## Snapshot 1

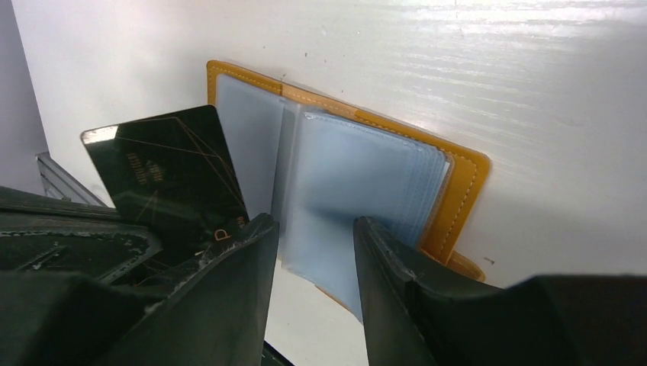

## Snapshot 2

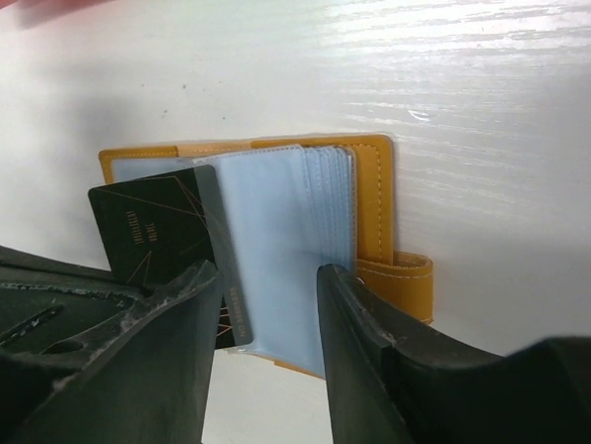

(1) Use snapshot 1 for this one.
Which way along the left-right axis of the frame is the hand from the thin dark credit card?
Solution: right
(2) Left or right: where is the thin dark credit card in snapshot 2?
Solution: left
